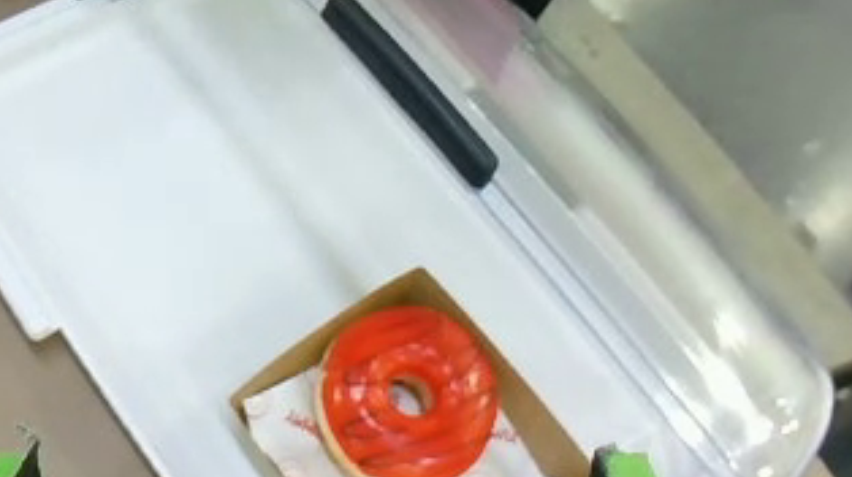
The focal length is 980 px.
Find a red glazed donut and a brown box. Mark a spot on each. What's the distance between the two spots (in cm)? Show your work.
Red glazed donut: pixel (419, 350), depth ~ 47.9 cm
Brown box: pixel (552, 451), depth ~ 48.4 cm
Offset across the image ~ 9.0 cm
Depth offset = 48.4 - 47.9 = 0.5 cm
Total distance = sqrt(offset across the image**2 + depth offset**2) = sqrt(9.0**2 + 0.5**2) = 9.0 cm
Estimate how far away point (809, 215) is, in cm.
188.0
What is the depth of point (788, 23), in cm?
216.1
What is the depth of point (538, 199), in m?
0.351
